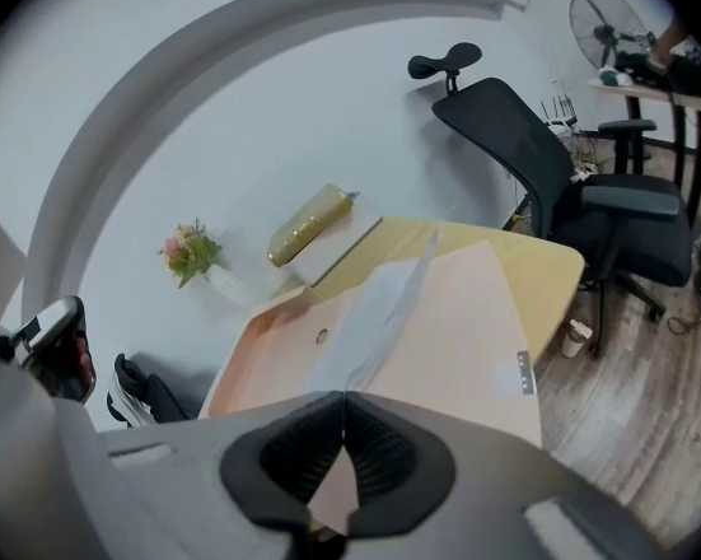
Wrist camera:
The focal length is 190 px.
Judging by depth only, is the spot at (452, 237) nearer to the viewer than the spot at (500, 199)?
yes
How far off is the spot at (219, 168) from whoever took this picture (meters)?
0.465
Camera-to-spot at (271, 285) range (meters)?
0.638
How much distance separates the camera from the spot at (313, 374) (meters)?
0.264
